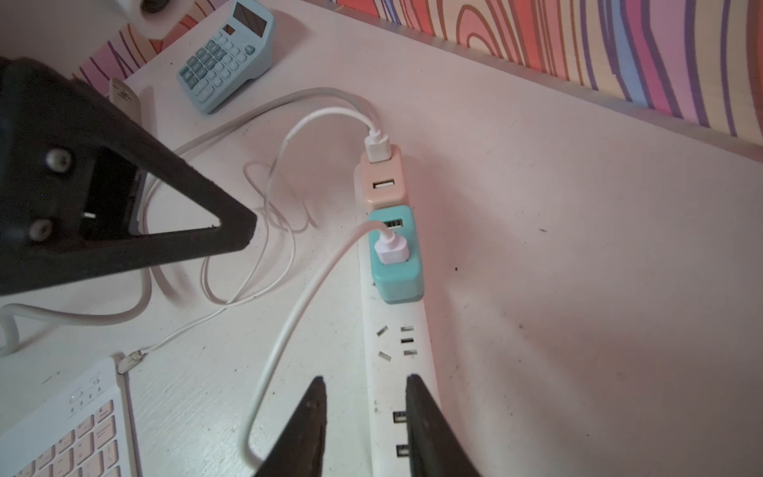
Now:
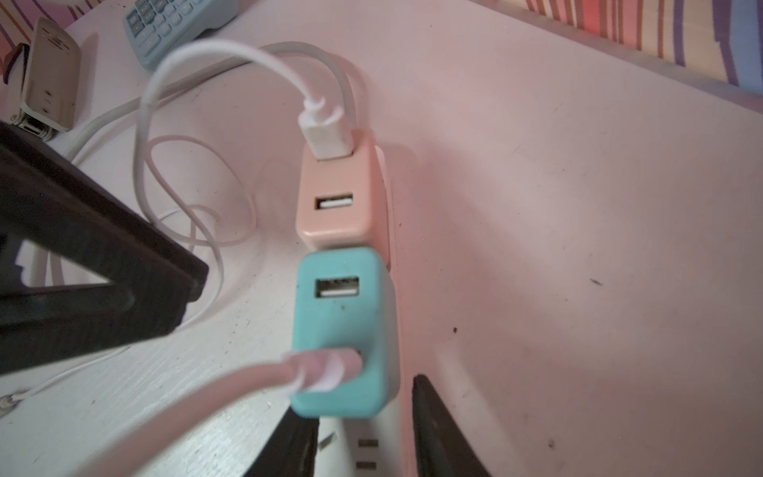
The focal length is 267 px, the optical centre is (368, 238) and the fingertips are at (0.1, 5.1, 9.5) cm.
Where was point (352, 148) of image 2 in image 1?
[390, 155]
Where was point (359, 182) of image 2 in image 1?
[397, 173]
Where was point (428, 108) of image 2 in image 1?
[425, 129]
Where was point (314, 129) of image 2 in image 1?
[373, 145]
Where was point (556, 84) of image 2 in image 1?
[511, 108]
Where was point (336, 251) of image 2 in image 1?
[388, 208]
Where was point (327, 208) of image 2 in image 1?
[379, 187]
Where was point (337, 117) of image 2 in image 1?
[385, 139]
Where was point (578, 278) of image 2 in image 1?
[531, 229]
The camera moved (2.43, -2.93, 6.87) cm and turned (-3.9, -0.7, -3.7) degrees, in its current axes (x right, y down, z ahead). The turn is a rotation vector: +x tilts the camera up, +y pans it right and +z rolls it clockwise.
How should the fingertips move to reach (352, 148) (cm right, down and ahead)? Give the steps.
Match in image 1: (390, 155)
Lens distortion: small
With the camera's turn undone = (390, 155) rotated by (3.9, 0.7, 3.7) degrees = (400, 136)
Parallax in x = 400 - 352 = 48 px
Pixels from centre = 400 - 368 = 32 px
Depth = (focal length * move right - pixels from centre * move ahead) / parallax = (267 * 2.43 - 32 * 6.87) / 48 = (648.81 - 219.84) / 48 = 428.97 / 48 = 8.9 cm
Right of the camera: about -0.5 cm
Down from the camera: about -2.8 cm
From the fingertips = (right, down, depth) - fingertips = (-0.5, -2.8, 8.9) - (0.1, 5.1, 9.5) = (-0.6, -7.9, -0.6) cm
Would the fingertips close on that exact spot? no
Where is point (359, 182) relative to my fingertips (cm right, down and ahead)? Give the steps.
Match in image 1: (397, 173)
Lens distortion: small
With the camera's turn undone = (397, 173) rotated by (3.9, 0.7, 3.7) degrees = (406, 155)
Parallax in x = 406 - 359 = 47 px
Pixels from centre = 406 - 368 = 38 px
Depth = (focal length * move right - pixels from centre * move ahead) / parallax = (267 * 2.43 - 38 * 6.87) / 47 = (648.81 - 261.06) / 47 = 387.75 / 47 = 8.2 cm
Right of the camera = (x - centre x) * depth / focal length = (359 - 368) * 8.2 / 267 = -0.3 cm
Down from the camera = (y - centre y) * depth / focal length = (182 - 238) * 8.2 / 267 = -1.7 cm
From the fingertips = (right, down, depth) - fingertips = (-0.3, -1.7, 8.2) - (0.1, 5.1, 9.5) = (-0.4, -6.8, -1.3) cm
Would the fingertips close on that exact spot? no
